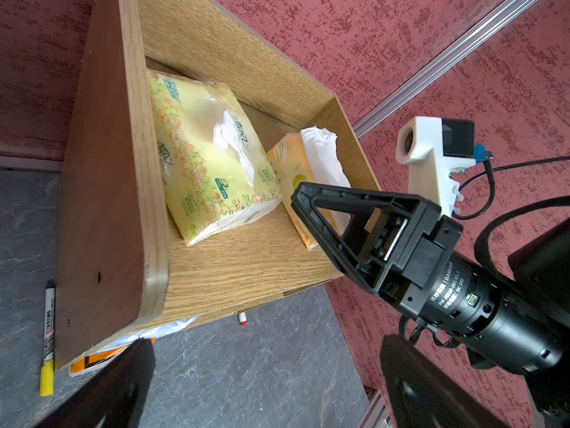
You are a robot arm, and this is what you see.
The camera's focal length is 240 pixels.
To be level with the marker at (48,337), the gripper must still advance 16.6 centimeters.
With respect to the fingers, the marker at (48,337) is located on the left.
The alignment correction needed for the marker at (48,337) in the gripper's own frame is 31.2 centimeters to the left and 21.4 centimeters down.
